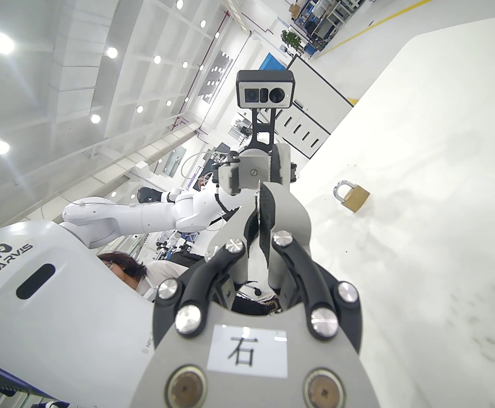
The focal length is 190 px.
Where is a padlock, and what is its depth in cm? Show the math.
Pixel: (354, 198)
Opposite edges: (342, 204), (356, 184)
Span in pixels = √((356 - 342)² + (204 - 184)²) = 24 px
True span ≈ 4.1 cm
Distance = focal length · true span / span in pixels = 190 · 4.1 / 24 = 32.5 cm
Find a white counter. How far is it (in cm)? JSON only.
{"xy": [418, 147], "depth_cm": 27.5}
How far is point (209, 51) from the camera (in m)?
5.514
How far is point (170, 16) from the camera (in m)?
3.649
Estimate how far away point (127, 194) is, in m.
4.939
